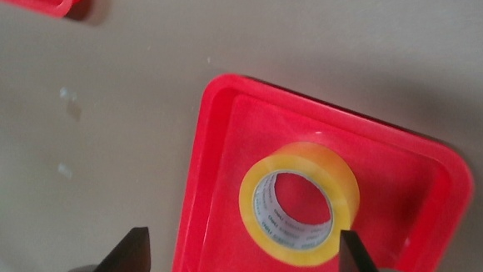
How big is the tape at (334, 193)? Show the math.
Real span ≈ 12.0 cm
Edge pixels: (269, 254), (326, 148)
Span in pixels = √((326 - 269)² + (254 - 148)²) = 120 px
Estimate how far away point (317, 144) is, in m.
0.330
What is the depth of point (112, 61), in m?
0.433
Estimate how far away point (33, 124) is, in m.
0.538
